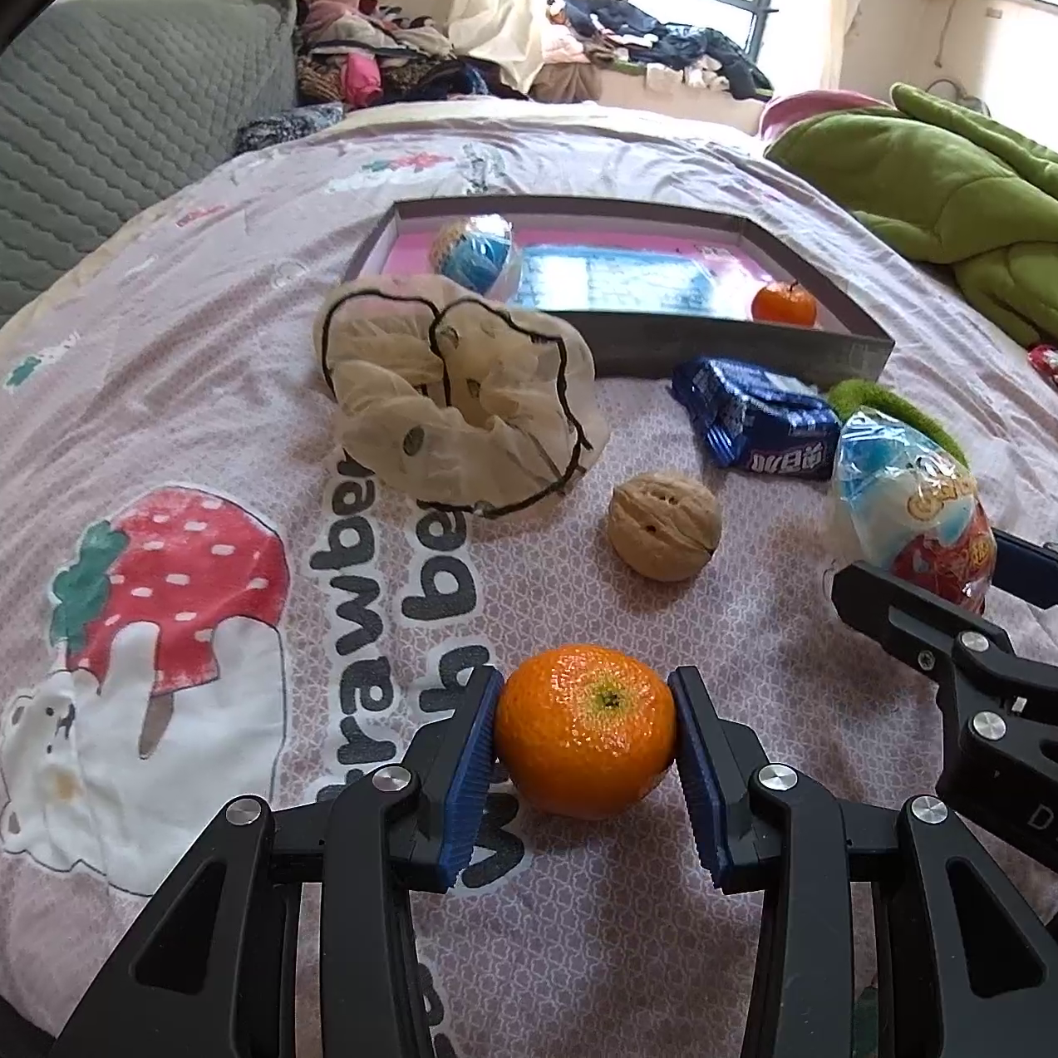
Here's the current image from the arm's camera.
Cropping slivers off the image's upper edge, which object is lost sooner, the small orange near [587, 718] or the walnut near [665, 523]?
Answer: the walnut
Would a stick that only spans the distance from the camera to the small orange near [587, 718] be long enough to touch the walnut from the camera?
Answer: no
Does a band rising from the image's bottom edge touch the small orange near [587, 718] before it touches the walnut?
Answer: yes
